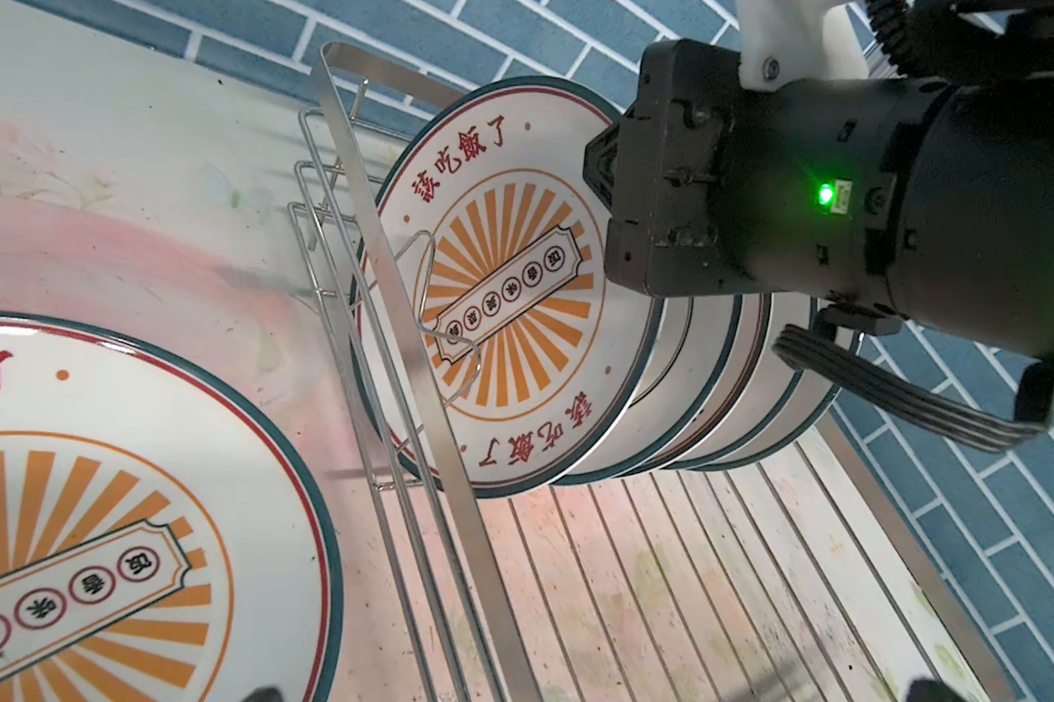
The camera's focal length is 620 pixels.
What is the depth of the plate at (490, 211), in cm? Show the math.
True span ≈ 16.9 cm
Opposite edges: (473, 92), (594, 446)
Apparent span = √((594 − 473)² + (446 − 92)²) = 374 px
Depth = focal length × true span / apparent span = 620 × 16.9 / 374 = 28.0 cm
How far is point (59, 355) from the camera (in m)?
0.239
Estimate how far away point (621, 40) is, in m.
0.574
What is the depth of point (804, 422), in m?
0.360
